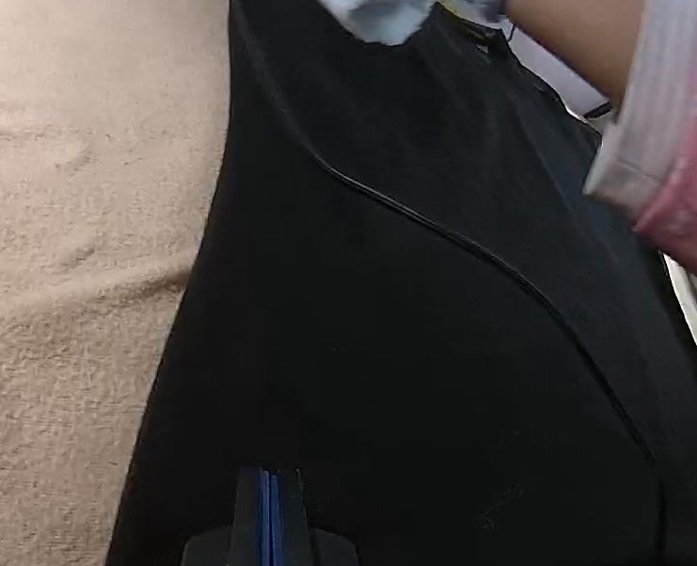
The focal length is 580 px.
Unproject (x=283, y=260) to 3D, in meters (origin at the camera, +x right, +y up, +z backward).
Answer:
(-0.021, 0.007, -0.186)

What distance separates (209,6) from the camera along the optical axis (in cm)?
27.6

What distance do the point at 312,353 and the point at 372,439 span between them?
31 millimetres

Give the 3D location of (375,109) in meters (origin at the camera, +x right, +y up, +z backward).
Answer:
(0.015, 0.087, -0.285)

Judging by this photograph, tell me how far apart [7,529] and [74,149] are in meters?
0.119

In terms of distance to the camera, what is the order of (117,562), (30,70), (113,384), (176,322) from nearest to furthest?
(117,562) → (113,384) → (176,322) → (30,70)

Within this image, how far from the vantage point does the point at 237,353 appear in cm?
15.5

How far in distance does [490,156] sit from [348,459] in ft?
0.769

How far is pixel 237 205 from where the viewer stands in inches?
7.42

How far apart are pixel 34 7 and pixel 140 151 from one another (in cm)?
9.6

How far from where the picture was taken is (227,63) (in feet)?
0.814

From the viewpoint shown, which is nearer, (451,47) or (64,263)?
(64,263)

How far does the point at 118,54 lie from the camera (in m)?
0.209

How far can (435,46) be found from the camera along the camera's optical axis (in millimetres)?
409

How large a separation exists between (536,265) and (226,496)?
20.8 cm

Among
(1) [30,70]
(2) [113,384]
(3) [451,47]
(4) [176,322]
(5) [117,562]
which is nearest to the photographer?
(5) [117,562]

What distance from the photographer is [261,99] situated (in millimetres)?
232

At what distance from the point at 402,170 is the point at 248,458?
16.3 cm

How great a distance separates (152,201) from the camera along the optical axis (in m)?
0.173

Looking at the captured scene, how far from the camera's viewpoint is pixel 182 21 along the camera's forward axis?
0.252 metres

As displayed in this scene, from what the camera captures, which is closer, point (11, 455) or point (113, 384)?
point (11, 455)

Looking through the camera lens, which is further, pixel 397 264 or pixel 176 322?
pixel 397 264

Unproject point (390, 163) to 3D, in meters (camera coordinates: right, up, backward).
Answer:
(0.020, 0.054, -0.260)
